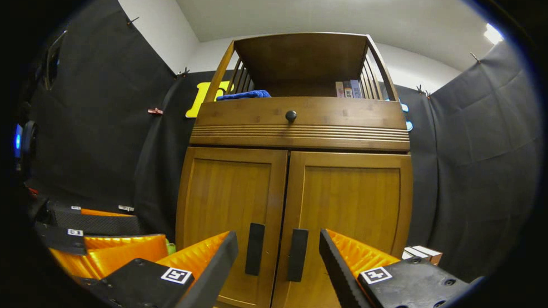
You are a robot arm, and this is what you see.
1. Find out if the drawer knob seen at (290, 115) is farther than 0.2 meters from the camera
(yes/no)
yes
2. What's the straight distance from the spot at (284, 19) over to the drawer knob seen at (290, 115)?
2.16 meters
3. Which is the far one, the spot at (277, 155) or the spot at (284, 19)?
the spot at (284, 19)
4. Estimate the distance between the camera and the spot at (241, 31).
1.84 meters
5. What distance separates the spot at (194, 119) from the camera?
0.99 meters
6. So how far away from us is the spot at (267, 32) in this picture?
1.86 meters
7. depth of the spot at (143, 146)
0.87 meters
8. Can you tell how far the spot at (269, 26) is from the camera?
1.75 meters
